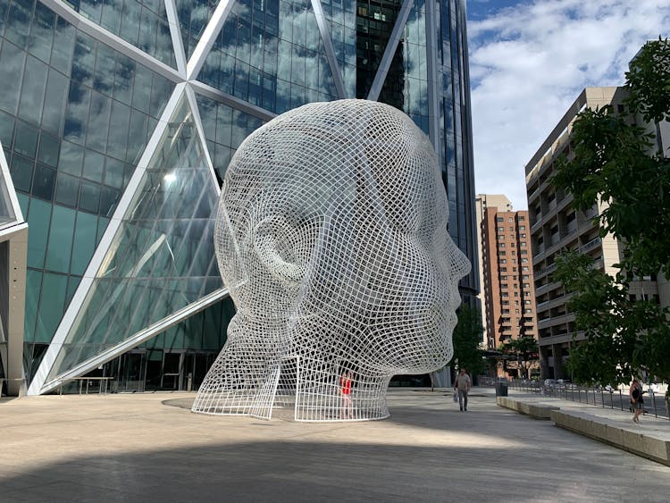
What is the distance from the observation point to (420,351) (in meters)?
12.1

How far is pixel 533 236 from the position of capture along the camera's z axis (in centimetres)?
6806

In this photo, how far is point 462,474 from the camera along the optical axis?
6.32 meters

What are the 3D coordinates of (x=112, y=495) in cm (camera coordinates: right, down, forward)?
(-200, 219, 494)

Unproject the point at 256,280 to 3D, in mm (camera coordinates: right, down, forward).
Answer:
(-1977, 746, 13930)

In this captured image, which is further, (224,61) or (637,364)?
(224,61)

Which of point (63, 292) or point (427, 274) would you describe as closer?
point (427, 274)

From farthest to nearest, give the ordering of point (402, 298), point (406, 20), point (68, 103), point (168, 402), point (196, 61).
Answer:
point (406, 20) → point (196, 61) → point (68, 103) → point (168, 402) → point (402, 298)

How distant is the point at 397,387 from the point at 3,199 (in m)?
27.9

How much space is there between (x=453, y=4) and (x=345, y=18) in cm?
1658

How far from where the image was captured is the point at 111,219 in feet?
76.9

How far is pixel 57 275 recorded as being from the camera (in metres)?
21.1

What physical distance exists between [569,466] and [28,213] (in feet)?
64.8

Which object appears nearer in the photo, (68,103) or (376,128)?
(376,128)

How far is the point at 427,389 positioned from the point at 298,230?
26053 millimetres

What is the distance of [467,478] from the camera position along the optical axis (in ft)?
20.0

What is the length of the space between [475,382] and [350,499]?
4502 cm

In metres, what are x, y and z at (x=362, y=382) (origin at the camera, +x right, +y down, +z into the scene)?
(0.63, 3.04, 12.76)

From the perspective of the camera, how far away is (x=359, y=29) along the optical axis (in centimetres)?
3844

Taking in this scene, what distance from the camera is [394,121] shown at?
46.0 ft

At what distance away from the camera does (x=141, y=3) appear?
83.9 feet

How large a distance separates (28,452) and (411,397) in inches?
838

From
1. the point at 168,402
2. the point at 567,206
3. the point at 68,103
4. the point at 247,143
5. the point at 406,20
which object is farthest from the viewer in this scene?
the point at 567,206
